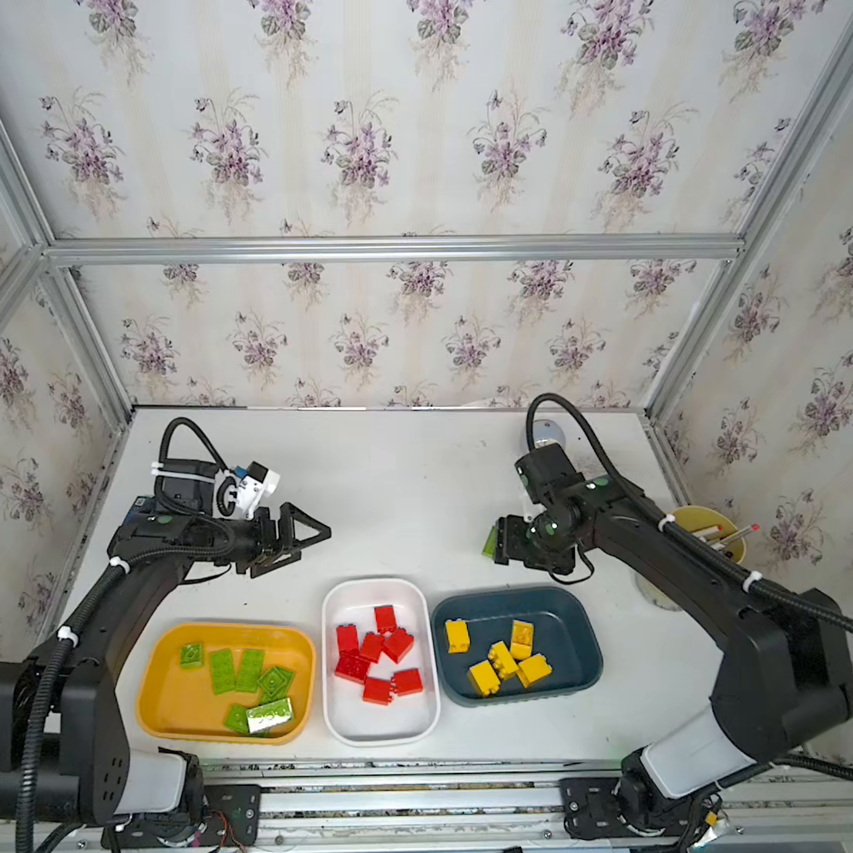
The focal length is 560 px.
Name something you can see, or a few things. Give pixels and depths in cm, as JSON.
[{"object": "long green lego brick", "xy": [223, 662], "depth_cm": 86.6}, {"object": "white plastic tray", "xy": [381, 633], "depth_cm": 89.9}, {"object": "yellow plastic tray", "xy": [176, 702], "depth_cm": 83.3}]
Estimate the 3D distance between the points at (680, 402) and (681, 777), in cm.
85.6
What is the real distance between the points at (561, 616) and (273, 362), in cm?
76.1
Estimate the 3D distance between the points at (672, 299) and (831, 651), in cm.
82.2
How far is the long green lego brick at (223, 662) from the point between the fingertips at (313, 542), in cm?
24.8
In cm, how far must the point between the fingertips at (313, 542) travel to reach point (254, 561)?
10.5
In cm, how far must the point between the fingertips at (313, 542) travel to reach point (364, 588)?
14.8
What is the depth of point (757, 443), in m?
0.997
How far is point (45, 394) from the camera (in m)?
0.995
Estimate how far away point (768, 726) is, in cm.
44.4
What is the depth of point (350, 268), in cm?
107.4
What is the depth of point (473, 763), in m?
0.812
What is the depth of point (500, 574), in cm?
98.4
